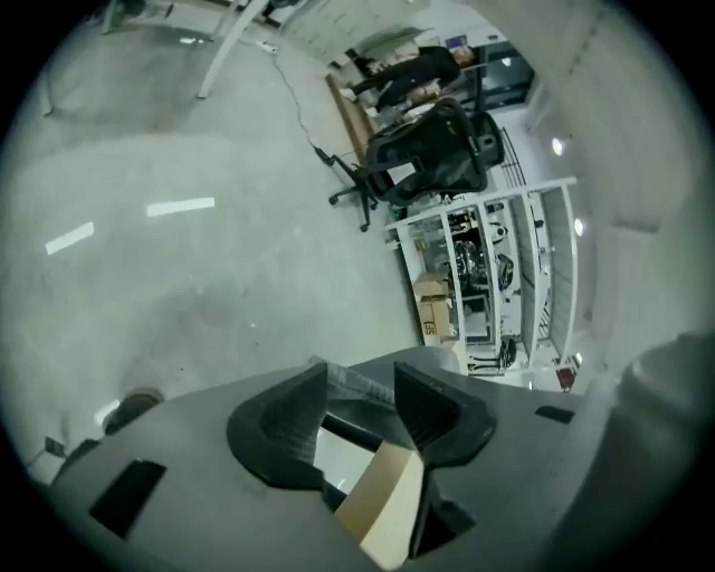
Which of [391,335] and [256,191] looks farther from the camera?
[391,335]

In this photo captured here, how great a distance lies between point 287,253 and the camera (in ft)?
2.738

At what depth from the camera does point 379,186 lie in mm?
1034

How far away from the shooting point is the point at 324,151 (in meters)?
1.147

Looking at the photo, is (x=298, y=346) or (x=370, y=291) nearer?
(x=298, y=346)

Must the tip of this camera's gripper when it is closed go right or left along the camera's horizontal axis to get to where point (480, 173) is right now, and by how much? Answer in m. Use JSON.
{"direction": "right", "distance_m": 0.644}

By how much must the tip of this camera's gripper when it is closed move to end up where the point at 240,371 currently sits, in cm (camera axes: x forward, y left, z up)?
(45.7, 50.6, -30.6)

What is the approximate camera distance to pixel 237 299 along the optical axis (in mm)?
610

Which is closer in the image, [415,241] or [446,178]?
[446,178]

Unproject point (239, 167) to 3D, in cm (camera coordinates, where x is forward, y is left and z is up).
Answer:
(63.5, 60.9, 59.2)

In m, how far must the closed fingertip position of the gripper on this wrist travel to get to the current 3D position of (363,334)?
1.194

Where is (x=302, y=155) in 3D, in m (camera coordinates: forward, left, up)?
(0.966, 0.408, 0.894)

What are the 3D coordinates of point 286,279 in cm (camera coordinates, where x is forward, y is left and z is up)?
(81.3, 37.8, 2.5)

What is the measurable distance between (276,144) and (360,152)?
100.7cm

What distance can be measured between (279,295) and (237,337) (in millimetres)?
274

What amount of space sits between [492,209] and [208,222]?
2.205 metres

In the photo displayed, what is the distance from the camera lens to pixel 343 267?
1.177 metres

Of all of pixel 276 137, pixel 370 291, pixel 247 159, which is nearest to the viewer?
pixel 247 159

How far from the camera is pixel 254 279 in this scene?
681 millimetres

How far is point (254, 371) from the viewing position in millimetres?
612

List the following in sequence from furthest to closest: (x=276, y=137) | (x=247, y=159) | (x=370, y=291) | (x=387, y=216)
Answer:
(x=387, y=216), (x=370, y=291), (x=276, y=137), (x=247, y=159)

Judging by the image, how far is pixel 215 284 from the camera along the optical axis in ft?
1.786

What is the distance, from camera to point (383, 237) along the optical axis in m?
1.729

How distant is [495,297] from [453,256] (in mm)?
619

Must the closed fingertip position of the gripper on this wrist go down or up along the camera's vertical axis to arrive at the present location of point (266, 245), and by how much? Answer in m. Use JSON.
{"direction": "up", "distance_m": 0.245}

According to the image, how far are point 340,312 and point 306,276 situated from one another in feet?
1.093

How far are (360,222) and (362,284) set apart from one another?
54.3cm
